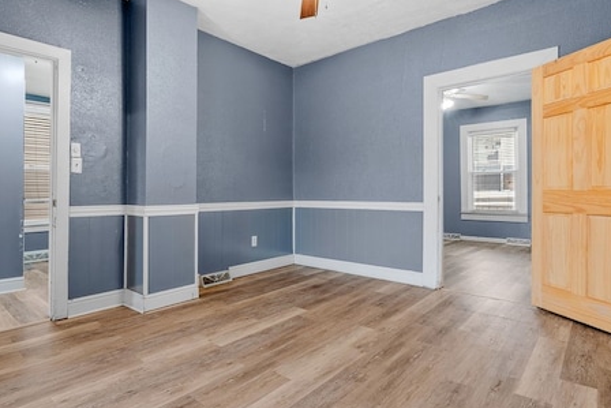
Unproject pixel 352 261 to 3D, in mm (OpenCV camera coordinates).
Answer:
(550, 693, 4438)

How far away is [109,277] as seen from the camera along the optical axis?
3.04 metres

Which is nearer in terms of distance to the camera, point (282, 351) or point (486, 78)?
point (282, 351)

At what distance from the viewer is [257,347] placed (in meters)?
2.33

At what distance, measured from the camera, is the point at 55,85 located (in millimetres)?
2714

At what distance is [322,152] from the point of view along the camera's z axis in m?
4.72

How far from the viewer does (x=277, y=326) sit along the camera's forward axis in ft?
8.82

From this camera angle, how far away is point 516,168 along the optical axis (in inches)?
279

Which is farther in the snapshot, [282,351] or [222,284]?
[222,284]

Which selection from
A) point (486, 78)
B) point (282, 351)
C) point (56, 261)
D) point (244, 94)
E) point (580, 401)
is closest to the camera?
point (580, 401)

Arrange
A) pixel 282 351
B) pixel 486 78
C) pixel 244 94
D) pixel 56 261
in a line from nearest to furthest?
pixel 282 351 < pixel 56 261 < pixel 486 78 < pixel 244 94

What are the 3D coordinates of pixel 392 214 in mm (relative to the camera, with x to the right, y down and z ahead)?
(947, 121, 4122)

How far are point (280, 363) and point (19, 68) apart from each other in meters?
4.01

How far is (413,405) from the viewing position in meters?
1.74

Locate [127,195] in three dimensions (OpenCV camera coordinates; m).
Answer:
(-1.61, -0.07, 3.14)

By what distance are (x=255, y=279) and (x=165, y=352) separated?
194 cm

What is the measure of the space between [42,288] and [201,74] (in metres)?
2.84

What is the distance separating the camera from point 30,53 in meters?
2.56

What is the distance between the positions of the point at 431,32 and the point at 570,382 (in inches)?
127

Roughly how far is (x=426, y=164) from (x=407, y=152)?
10.5 inches

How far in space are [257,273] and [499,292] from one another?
259cm

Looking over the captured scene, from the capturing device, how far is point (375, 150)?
4.25 meters

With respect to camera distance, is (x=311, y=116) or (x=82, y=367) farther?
(x=311, y=116)
